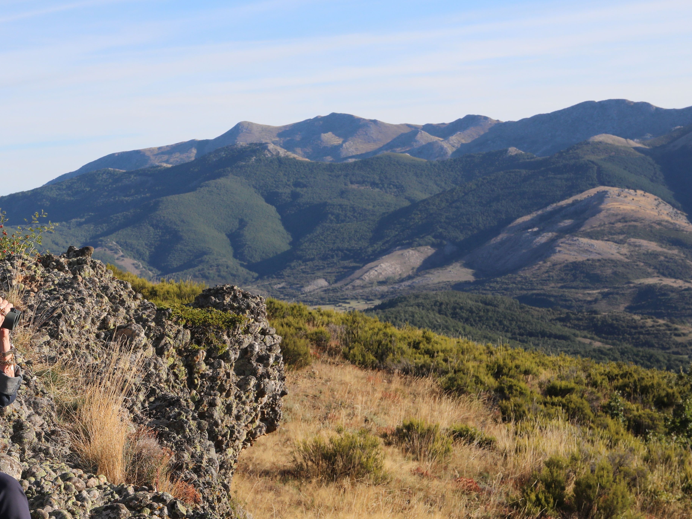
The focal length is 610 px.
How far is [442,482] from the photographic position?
20.8ft

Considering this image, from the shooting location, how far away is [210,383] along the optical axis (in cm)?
564

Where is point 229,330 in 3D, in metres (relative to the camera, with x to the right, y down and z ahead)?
(-1.19, 0.72, 6.09)

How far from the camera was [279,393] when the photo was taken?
6.66 m

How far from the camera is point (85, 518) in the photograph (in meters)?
2.91

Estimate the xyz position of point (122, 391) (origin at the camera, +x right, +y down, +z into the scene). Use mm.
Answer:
(-1783, 1055, 4700)

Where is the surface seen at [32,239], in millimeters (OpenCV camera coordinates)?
(-4017, -248, 7514)

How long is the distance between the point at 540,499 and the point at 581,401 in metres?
6.37

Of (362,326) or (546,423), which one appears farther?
(362,326)

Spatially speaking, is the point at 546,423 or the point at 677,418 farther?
the point at 677,418

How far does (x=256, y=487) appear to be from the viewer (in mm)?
5553

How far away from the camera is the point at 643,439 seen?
10749mm

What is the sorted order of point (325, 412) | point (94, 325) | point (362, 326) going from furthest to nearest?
point (362, 326), point (325, 412), point (94, 325)

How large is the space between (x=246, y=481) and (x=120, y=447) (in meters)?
2.09

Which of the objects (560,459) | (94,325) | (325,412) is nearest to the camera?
(94,325)

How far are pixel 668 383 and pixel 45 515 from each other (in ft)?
45.3

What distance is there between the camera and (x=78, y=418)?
13.6ft

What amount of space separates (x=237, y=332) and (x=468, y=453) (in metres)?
3.24

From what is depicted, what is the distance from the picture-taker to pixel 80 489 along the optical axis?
315 centimetres

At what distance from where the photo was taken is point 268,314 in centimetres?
1319

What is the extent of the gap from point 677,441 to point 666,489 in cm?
354

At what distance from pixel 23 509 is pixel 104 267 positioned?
457 cm

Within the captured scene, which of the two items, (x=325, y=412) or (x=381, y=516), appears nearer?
(x=381, y=516)
